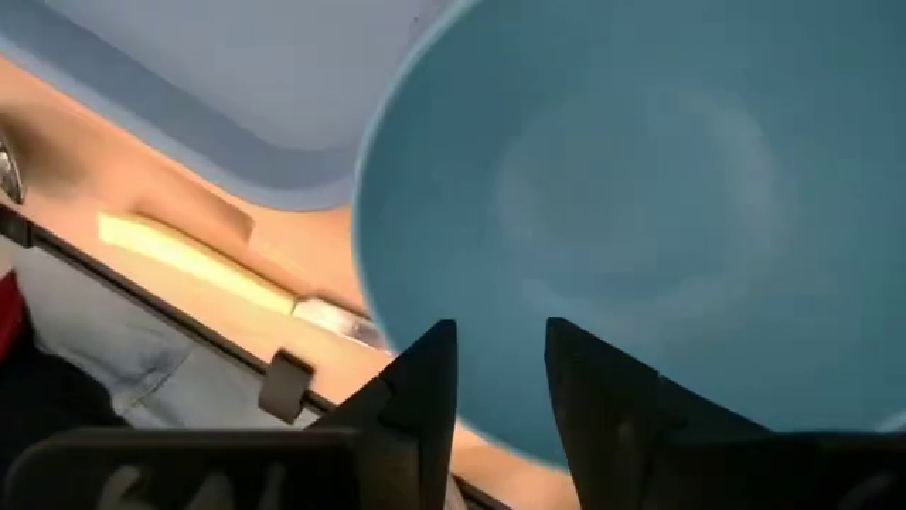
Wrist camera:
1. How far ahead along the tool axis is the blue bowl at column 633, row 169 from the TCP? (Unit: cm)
7.2 cm from the fingertips.
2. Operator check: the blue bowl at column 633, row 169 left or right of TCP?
Should be right.
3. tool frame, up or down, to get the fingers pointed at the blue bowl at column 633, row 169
The gripper should go up.
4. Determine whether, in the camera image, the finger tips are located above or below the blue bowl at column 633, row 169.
In the camera image, the finger tips are below the blue bowl at column 633, row 169.
